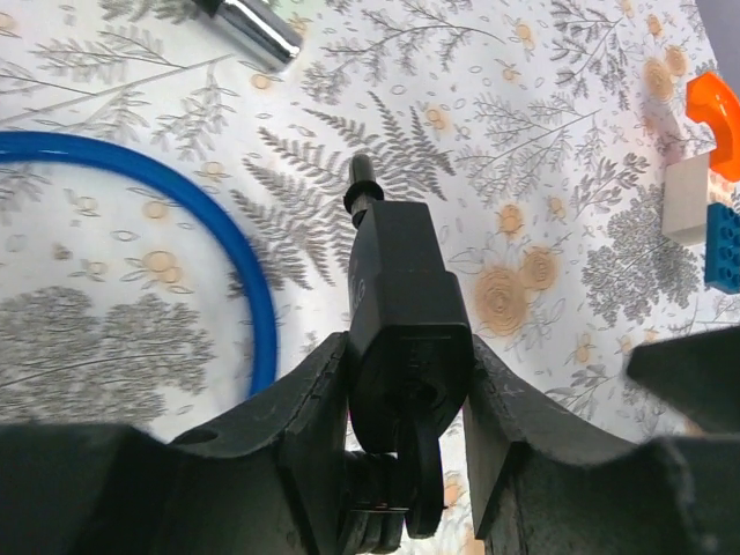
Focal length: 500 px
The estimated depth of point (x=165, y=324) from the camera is 231 millimetres.
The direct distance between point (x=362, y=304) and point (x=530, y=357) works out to 227 millimetres.
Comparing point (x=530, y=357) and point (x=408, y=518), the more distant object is point (x=530, y=357).
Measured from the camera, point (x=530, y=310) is 319 millimetres away.
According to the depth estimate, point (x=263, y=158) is 261 millimetres from the camera.
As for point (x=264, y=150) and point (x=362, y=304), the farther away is point (x=264, y=150).
